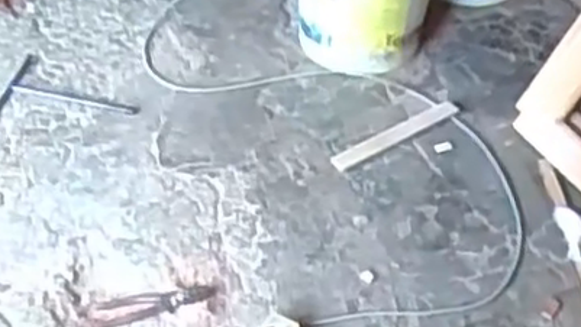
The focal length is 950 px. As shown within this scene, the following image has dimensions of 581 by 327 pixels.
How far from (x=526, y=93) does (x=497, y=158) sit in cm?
15.1

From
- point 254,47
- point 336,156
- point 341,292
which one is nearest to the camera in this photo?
point 341,292

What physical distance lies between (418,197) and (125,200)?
54.4 cm

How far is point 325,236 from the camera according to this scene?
1.724m

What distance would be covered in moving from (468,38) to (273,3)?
46.3cm

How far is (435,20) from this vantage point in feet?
7.447

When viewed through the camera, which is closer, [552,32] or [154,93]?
[154,93]

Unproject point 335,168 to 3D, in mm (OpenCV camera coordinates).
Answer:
(87, 10, 1847)

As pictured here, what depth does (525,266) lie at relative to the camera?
1.679 metres

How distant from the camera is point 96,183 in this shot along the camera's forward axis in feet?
5.813

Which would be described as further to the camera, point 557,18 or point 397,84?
point 557,18

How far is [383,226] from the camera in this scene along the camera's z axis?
174.7 cm

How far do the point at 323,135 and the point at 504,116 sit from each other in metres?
0.381

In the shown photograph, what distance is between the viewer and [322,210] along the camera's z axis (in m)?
1.769

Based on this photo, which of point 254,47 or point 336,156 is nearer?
point 336,156

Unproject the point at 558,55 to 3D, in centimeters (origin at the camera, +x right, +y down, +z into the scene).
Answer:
(53.5, -21.6, 191.2)

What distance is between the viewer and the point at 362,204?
1785 millimetres

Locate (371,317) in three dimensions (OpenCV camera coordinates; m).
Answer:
(0.136, 0.258, 1.602)

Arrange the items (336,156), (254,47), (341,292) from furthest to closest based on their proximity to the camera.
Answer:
(254,47) > (336,156) > (341,292)

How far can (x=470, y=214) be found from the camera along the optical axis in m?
1.774

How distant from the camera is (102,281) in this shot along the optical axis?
1650 millimetres

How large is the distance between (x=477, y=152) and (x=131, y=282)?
724mm

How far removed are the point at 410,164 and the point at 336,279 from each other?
31.8cm
